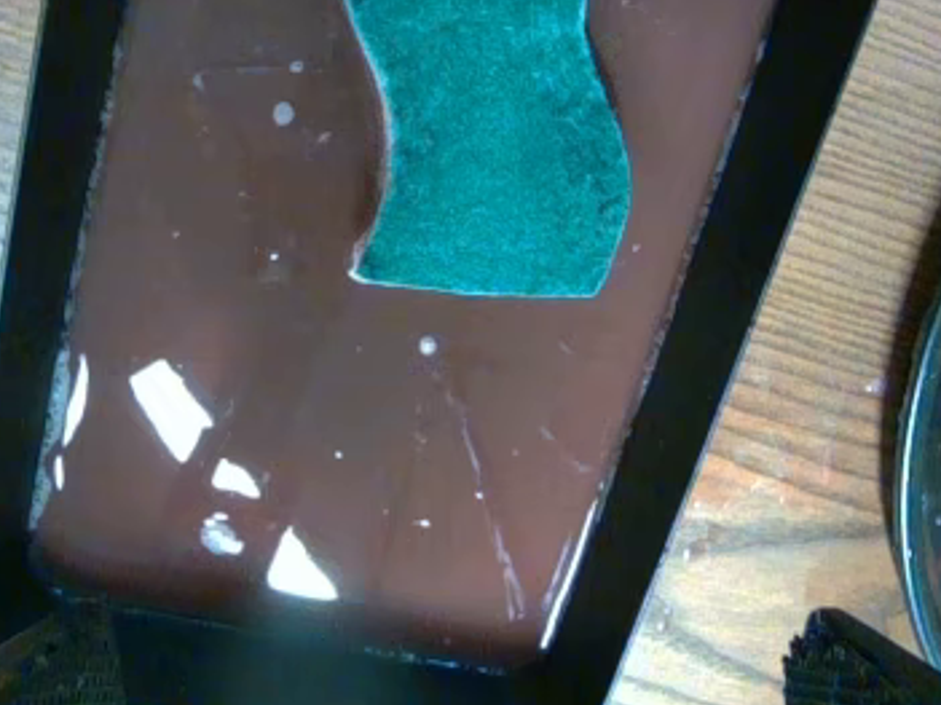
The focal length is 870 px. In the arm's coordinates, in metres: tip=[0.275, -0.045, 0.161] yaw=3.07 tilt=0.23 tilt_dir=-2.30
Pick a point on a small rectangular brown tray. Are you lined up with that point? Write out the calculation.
Small rectangular brown tray: pixel (400, 478)
Spot straight below the gripper: (372, 307)
Error right in the image: about 0.007 m
Error up in the image: about -0.056 m
Image right, in the arm's axes = (cos(yaw), sin(yaw)) = (cos(3.07), sin(3.07)) = (-0.997, 0.072)
Image up, in the arm's axes = (-sin(yaw), cos(yaw)) = (-0.072, -0.997)
Move = error right * image right + error up * image up = 0.007 * (-0.997, 0.072) + (-0.056) * (-0.072, -0.997) = (-0.003, 0.056) m
New position = tip + move = (0.275, -0.045) + (-0.003, 0.056) = (0.272, 0.011) m
Distance to move = sqrt((-0.003)^2 + 0.056^2) = 0.056 m
Lined up (within 0.02 m)? 0.056 >= 0.02, so no
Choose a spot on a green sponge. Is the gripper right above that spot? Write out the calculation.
Green sponge: pixel (491, 87)
Spot straight below the gripper: (372, 307)
Error right in the image: about 0.029 m
Error up in the image: about 0.062 m
Image right, in the arm's axes = (cos(yaw), sin(yaw)) = (cos(3.07), sin(3.07)) = (-0.997, 0.072)
Image up, in the arm's axes = (-sin(yaw), cos(yaw)) = (-0.072, -0.997)
Move = error right * image right + error up * image up = 0.029 * (-0.997, 0.072) + 0.062 * (-0.072, -0.997) = (-0.033, -0.060) m
New position = tip + move = (0.275, -0.045) + (-0.033, -0.060) = (0.242, -0.105) m
Distance to move = sqrt((-0.033)^2 + (-0.060)^2) = 0.068 m
Lined up (within 0.02 m)? 0.068 >= 0.02, so no
